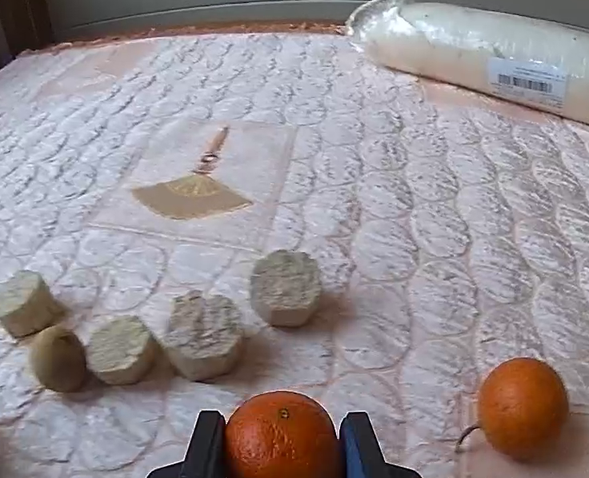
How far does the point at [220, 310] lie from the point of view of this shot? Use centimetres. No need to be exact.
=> That's 18 centimetres.
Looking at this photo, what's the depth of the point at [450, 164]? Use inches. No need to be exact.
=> Its depth is about 11 inches.
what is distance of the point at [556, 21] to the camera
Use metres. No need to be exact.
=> Maybe 0.61 metres.
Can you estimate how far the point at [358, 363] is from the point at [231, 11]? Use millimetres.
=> ~686 millimetres
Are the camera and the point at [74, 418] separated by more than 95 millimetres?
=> Yes
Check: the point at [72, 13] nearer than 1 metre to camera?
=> Yes
